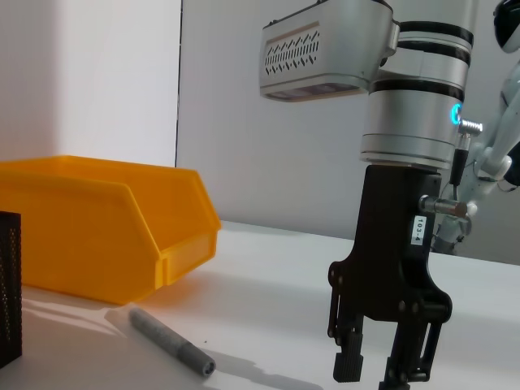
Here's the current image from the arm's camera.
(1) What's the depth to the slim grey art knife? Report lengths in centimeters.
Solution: 39 cm
